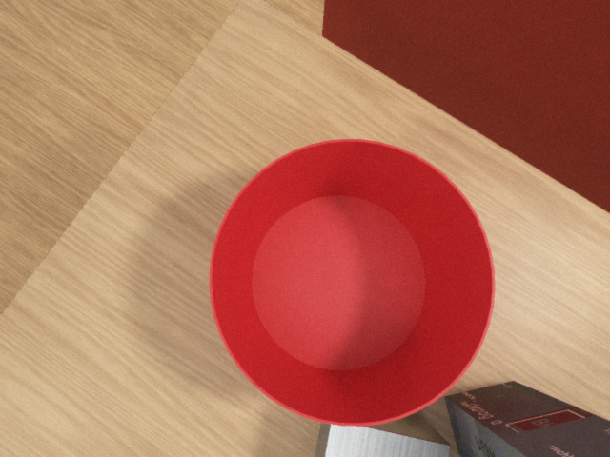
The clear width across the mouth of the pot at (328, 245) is 7.1 in.
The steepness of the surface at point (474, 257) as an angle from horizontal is 88°.
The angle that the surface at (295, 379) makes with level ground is 81°.
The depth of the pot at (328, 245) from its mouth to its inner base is 4.2 in.
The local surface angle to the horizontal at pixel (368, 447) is 0°.
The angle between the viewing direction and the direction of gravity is 9°.
